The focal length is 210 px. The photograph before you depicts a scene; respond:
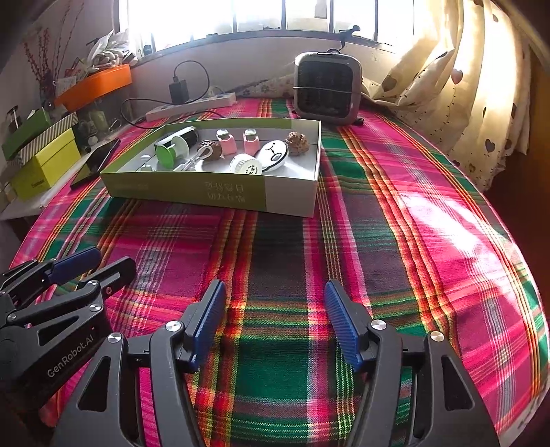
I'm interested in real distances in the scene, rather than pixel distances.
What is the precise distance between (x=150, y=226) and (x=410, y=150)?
14.68 inches

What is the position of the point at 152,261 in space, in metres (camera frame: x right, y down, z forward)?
(-0.093, 0.023, 0.142)

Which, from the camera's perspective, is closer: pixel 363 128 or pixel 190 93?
pixel 363 128

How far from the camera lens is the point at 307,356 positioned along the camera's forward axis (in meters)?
0.097

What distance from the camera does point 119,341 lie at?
0.186 feet

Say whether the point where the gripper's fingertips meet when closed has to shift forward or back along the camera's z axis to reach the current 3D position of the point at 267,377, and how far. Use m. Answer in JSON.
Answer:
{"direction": "back", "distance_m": 0.040}

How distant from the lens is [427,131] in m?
0.521

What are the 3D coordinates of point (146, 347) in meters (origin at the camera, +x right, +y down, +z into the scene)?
(-0.050, 0.046, 0.062)

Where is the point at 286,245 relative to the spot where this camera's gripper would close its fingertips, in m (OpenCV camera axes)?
(0.008, -0.026, 0.021)

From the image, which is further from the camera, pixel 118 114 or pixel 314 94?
pixel 118 114

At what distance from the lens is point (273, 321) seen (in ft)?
0.363

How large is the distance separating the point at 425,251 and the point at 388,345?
0.117m

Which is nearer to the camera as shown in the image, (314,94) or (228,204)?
(228,204)

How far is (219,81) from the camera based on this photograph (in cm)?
50.6

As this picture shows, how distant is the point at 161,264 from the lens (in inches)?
5.53

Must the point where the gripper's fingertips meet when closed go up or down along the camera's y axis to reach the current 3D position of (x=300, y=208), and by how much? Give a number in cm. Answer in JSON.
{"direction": "up", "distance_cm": 5.4}

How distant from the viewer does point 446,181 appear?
21.5cm

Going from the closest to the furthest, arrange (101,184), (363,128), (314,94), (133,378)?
(133,378)
(101,184)
(314,94)
(363,128)

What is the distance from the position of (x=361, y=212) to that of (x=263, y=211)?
3.36 inches

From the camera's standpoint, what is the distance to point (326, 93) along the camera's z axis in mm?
292

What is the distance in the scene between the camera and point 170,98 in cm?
52.7

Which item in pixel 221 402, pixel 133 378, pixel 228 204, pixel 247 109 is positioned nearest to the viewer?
pixel 133 378

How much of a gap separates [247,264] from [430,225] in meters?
0.170

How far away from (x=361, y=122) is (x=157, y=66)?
24.96 inches

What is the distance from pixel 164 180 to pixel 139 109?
2.105ft

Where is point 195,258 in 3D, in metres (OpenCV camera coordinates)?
(-0.056, 0.020, 0.144)

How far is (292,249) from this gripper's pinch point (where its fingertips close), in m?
0.033
